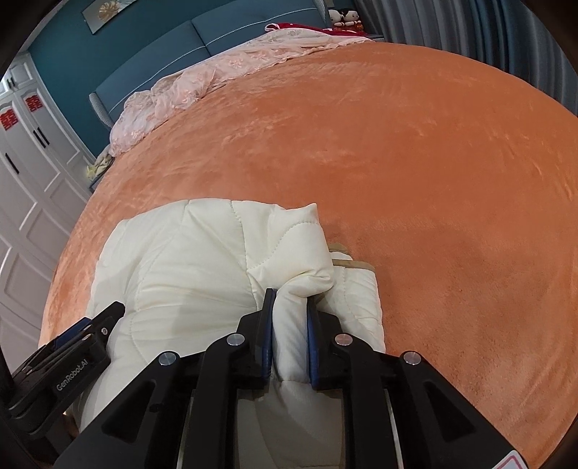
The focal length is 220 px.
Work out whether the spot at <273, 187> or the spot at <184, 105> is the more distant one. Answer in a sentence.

The spot at <184, 105>, it's more distant.

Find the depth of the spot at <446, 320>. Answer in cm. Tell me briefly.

Somewhere near 9.4cm.

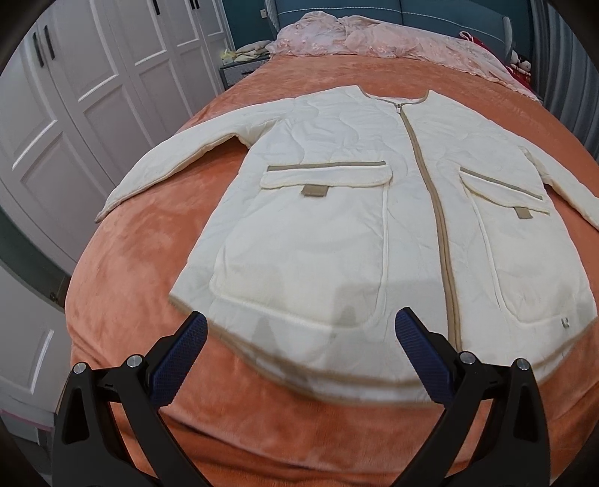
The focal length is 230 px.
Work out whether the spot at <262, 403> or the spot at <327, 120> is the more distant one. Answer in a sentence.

The spot at <327, 120>, it's more distant.

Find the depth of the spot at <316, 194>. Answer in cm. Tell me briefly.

Somewhere near 24.0cm.

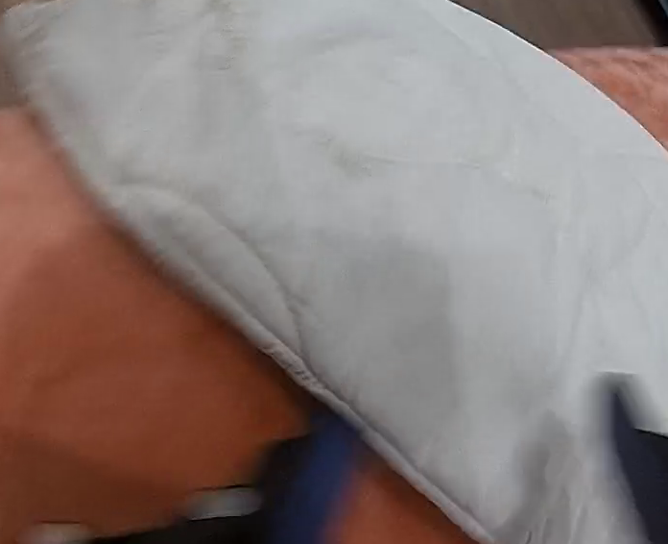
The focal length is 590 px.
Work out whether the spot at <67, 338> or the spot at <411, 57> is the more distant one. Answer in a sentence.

The spot at <411, 57>, it's more distant.

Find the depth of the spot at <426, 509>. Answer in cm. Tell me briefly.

Somewhere near 12.6cm.

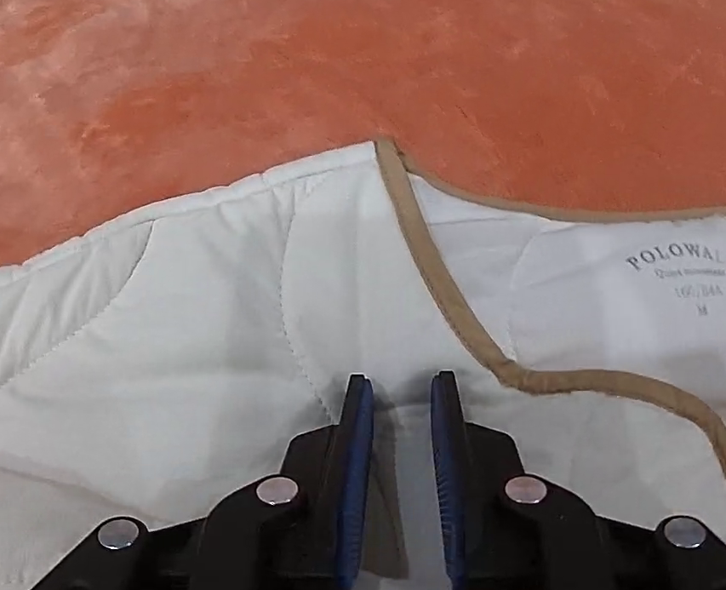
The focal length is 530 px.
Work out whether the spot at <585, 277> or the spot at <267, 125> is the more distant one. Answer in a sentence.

The spot at <267, 125>, it's more distant.

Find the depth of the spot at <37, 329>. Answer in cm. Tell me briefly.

Somewhere near 11.6cm.

